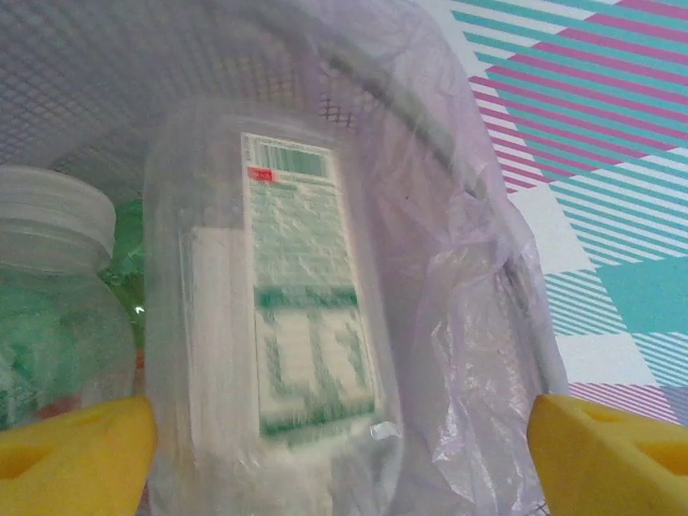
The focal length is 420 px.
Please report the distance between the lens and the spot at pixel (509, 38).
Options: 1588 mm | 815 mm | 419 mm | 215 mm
215 mm
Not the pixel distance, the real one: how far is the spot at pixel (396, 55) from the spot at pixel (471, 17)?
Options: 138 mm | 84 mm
138 mm
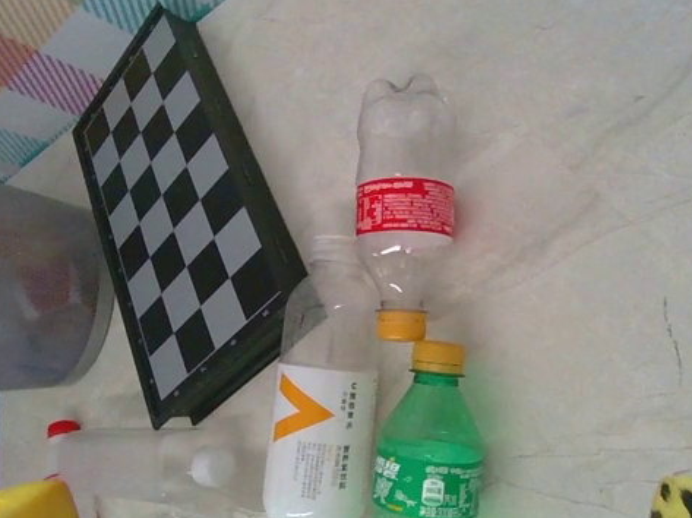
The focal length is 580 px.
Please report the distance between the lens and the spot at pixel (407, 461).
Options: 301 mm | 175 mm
301 mm
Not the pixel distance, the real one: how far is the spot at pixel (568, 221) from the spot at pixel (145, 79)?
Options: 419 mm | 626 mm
419 mm
